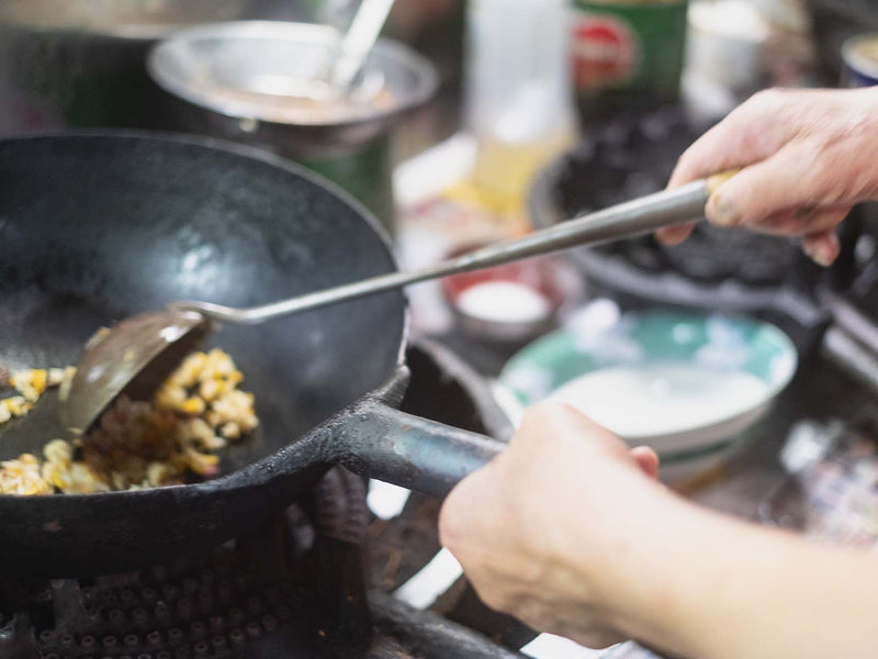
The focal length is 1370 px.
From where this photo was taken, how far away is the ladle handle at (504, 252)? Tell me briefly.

It's 75.3 cm away.

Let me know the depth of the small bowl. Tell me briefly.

107.1 cm or so.

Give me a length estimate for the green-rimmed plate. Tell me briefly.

Looks like 20.5 cm.

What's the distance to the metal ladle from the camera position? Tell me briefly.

The metal ladle sits about 80.0 cm away.

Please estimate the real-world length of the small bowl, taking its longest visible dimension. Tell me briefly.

10.4 cm, roughly.

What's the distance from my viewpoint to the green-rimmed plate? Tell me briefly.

Estimated at 98.2 cm.

